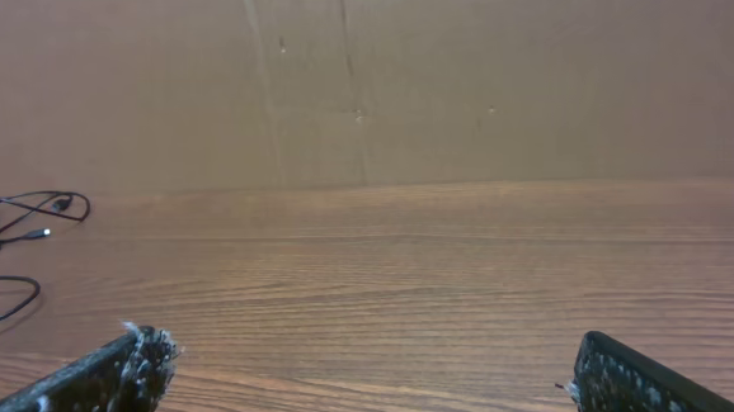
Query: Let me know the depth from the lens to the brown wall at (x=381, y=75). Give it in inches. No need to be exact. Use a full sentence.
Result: From the look of it, the brown wall at (x=381, y=75) is 23 inches from the camera.
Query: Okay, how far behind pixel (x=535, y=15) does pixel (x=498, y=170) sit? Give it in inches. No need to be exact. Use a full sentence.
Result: From the viewpoint, pixel (x=498, y=170) is farther than pixel (x=535, y=15) by approximately 4 inches.
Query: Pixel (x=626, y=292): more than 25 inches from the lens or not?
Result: Nope
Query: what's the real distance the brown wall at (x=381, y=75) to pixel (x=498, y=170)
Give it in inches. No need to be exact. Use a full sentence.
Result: The estimated distance from pixel (x=498, y=170) to the brown wall at (x=381, y=75) is 9 inches.
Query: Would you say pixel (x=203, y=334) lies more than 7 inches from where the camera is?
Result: Yep
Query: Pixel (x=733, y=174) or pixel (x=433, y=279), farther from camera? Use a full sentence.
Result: Checking pixel (x=733, y=174) against pixel (x=433, y=279), the farther from the camera turns out to be pixel (x=733, y=174).
